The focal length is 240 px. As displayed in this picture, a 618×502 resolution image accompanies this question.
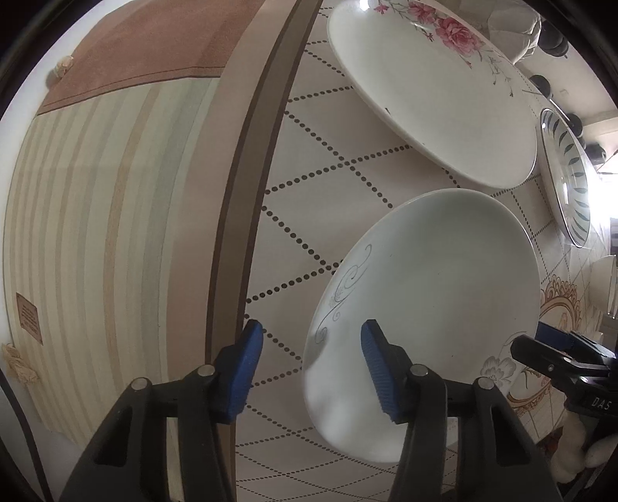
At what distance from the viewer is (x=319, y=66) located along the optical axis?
137 mm

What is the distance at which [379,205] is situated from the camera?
0.149 metres

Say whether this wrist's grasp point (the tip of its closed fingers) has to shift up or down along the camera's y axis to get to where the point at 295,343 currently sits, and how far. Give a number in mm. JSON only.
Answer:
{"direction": "down", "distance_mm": 19}

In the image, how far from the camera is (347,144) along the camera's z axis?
0.473ft

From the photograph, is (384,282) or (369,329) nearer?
(369,329)

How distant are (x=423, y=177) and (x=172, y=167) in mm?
180

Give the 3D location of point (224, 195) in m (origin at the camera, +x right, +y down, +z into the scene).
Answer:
(-0.055, -0.043, 0.140)

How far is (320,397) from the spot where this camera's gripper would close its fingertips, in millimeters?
50

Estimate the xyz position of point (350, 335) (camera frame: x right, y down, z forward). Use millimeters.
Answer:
(26, 46, 144)

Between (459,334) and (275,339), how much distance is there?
0.486ft

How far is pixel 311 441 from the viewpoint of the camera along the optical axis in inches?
6.36

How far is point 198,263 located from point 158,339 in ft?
0.227

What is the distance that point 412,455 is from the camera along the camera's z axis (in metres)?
0.040

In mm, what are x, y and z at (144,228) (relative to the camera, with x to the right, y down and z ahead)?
(-118, -25, 137)

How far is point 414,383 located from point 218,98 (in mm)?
203

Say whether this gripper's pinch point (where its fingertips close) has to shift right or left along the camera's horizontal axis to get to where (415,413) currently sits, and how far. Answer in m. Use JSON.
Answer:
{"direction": "right", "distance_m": 0.032}

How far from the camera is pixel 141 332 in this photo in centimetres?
14.3

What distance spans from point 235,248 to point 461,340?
7.57 inches

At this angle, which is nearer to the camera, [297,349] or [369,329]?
[369,329]

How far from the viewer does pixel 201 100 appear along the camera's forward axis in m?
0.132

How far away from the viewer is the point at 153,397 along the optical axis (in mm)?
62

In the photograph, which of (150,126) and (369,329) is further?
(150,126)

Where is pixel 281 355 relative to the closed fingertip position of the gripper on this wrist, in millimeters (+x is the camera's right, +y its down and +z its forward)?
(-20, 28, 22)

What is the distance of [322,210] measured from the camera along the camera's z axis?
14.7cm

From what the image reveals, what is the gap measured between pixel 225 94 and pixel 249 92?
0.73 inches
